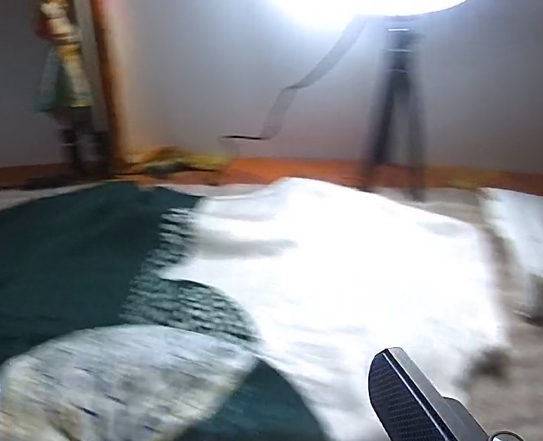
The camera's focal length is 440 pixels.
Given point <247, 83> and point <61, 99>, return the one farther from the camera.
point <247, 83>
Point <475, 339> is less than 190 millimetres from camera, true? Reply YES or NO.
NO
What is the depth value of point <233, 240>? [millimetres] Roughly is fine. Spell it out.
four hundred fifty-six millimetres
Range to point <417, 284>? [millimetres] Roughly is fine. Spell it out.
three hundred ninety-five millimetres
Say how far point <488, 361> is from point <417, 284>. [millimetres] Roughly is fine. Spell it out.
one hundred two millimetres
